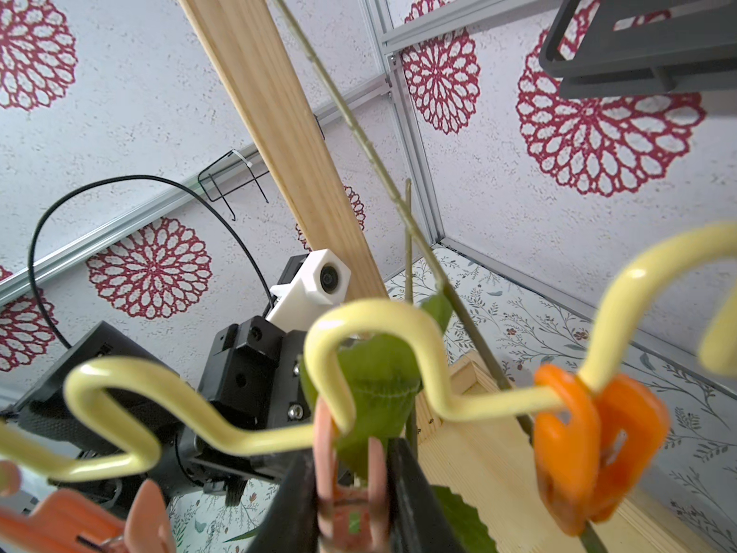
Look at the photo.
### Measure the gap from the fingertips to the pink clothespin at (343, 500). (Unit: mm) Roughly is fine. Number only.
17

